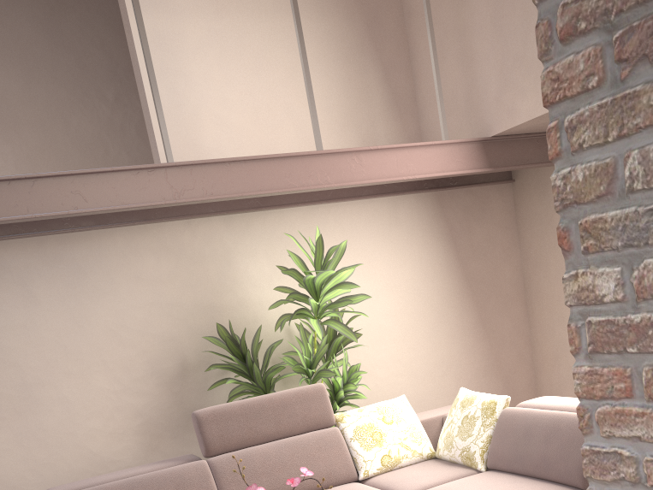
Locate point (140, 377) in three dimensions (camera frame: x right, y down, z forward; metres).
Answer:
(-1.17, 0.82, 4.95)

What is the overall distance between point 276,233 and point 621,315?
4.31m

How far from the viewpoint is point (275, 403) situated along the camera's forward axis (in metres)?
4.32

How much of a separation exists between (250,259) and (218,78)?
1136mm

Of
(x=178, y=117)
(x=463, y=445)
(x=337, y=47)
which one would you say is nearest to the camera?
(x=463, y=445)

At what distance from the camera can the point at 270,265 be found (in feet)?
17.7

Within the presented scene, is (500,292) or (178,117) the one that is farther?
(500,292)

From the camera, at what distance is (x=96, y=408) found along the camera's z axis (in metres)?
4.82

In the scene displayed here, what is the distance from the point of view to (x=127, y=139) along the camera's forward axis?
699 cm

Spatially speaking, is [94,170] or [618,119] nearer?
[618,119]

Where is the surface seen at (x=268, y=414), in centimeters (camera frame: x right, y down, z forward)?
(-33, 91, 428)

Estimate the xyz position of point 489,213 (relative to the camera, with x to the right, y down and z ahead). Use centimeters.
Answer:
(124, -24, 614)

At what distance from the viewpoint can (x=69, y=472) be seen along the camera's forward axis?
15.4 feet

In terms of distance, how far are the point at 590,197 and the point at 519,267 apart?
5.07 meters

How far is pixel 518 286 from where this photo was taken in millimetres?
6184

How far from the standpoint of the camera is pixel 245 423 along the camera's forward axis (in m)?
4.22

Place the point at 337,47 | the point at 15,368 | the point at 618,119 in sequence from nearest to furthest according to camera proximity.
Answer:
the point at 618,119
the point at 15,368
the point at 337,47

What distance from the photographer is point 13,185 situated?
13.7 feet

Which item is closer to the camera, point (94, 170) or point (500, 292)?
point (94, 170)

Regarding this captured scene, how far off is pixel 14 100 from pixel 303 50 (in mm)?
2870

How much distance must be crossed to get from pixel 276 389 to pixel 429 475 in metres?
1.58

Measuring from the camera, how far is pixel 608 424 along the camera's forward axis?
1.25m

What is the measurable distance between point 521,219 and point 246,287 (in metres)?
2.26
